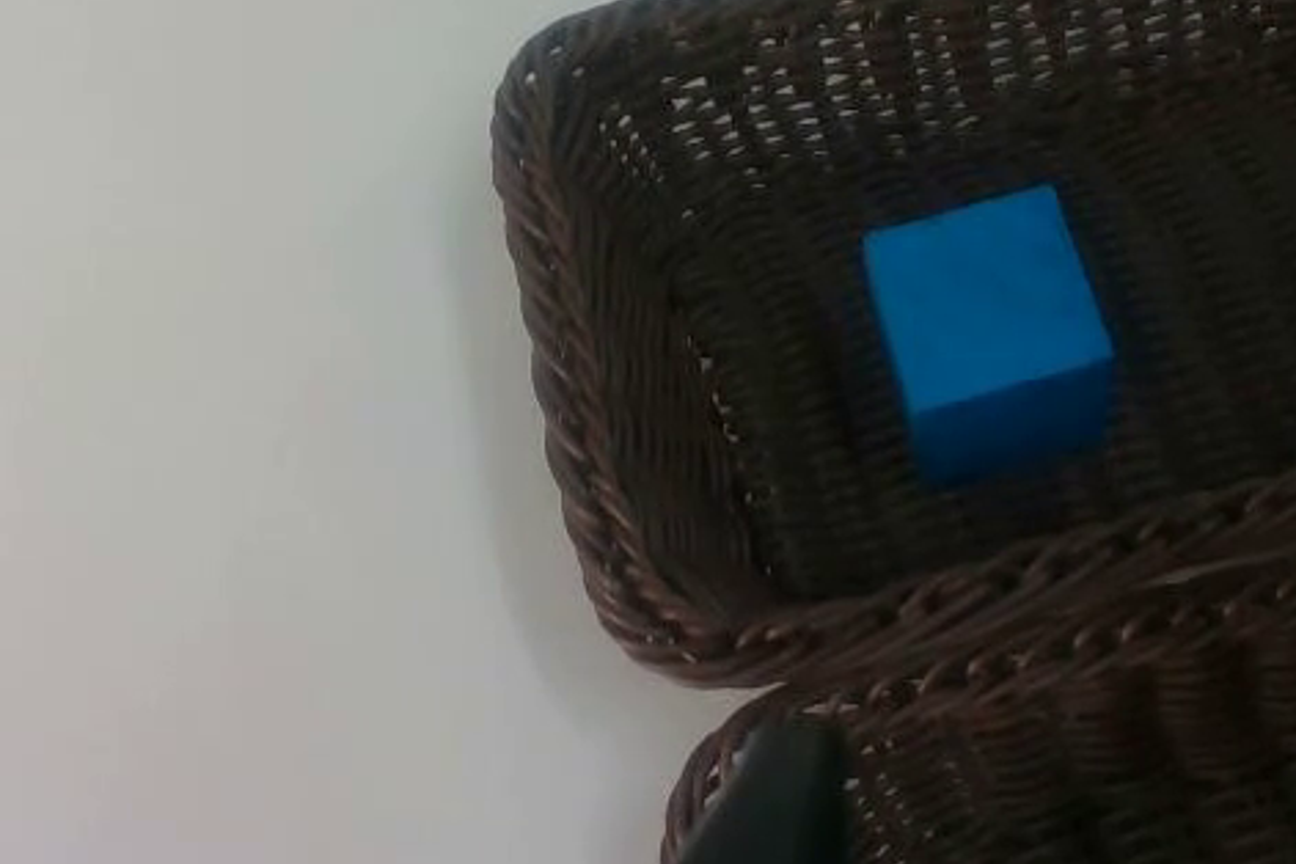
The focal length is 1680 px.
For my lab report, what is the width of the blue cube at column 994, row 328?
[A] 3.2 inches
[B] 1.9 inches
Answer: B
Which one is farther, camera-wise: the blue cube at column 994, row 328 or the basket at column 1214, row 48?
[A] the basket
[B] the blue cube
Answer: A
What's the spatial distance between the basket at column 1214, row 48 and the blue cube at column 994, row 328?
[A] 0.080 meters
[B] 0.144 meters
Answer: B
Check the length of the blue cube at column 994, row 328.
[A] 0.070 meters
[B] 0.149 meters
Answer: A
